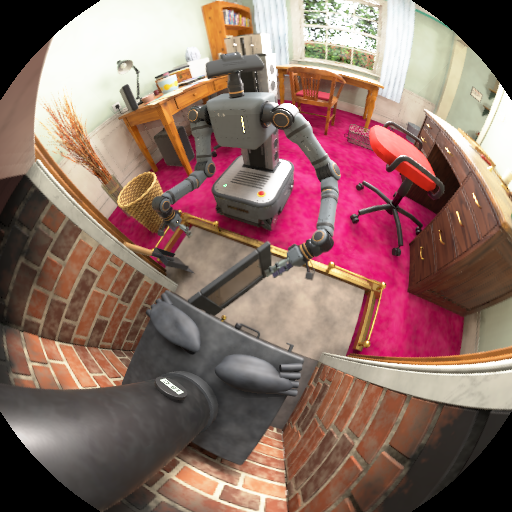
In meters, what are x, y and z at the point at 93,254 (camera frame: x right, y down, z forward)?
(-0.547, -0.005, 0.433)

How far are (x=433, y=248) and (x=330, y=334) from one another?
0.768 meters

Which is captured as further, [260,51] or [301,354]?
[301,354]

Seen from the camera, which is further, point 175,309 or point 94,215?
point 94,215

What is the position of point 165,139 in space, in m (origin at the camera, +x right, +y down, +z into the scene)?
(-0.826, -1.063, 1.262)

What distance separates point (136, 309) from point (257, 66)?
114.8 centimetres

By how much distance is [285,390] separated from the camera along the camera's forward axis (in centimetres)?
29.5

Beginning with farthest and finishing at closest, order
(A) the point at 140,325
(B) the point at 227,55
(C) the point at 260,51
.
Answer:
(A) the point at 140,325, (C) the point at 260,51, (B) the point at 227,55

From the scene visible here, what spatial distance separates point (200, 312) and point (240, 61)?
84.7cm

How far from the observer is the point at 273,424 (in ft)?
1.976

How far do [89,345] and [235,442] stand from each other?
66.4 centimetres

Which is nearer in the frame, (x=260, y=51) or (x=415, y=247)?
(x=260, y=51)

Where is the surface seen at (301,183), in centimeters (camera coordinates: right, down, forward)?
(35.1, -56.0, 128.6)

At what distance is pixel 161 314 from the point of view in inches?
14.84

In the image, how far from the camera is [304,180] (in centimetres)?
130.0

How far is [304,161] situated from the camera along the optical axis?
1.418 metres

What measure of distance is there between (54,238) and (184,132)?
151.9cm

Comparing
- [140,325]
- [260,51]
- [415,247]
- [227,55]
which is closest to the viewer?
[227,55]

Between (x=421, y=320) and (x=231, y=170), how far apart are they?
5.093 feet

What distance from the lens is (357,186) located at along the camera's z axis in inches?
47.11

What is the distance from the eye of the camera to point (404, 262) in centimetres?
91.9

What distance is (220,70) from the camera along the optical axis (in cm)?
38.4

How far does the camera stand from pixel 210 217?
1211 mm
